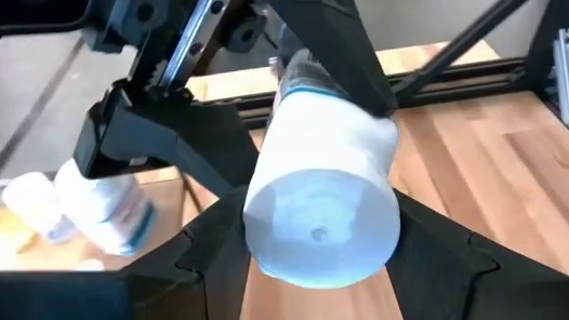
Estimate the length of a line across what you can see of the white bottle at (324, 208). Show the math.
Physical size ≈ 5.4 cm
Edge pixels: (305, 287), (351, 103)
Apparent size = √((351 − 305)² + (287 − 103)²) = 190 px
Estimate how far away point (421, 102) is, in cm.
58.1
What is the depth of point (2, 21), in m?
0.13
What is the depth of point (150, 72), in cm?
16.4
